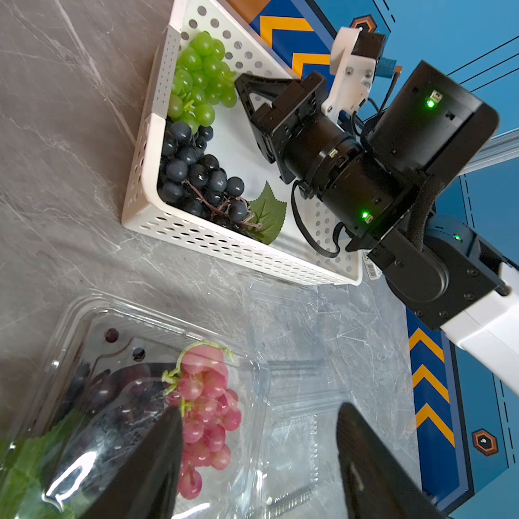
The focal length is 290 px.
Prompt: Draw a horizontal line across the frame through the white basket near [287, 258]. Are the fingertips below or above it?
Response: below

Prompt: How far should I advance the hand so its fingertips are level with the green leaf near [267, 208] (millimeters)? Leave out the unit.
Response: 256

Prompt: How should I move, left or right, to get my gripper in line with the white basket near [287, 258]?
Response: right

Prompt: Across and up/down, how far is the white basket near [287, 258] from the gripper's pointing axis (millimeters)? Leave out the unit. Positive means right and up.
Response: (24, -41)

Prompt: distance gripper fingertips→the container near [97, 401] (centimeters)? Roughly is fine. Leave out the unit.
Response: 12

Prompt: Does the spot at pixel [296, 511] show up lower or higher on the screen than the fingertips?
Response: lower

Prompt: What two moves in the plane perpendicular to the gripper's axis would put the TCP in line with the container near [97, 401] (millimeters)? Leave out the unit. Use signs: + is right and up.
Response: (-94, -56)

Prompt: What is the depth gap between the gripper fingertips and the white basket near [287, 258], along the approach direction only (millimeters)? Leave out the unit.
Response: 187

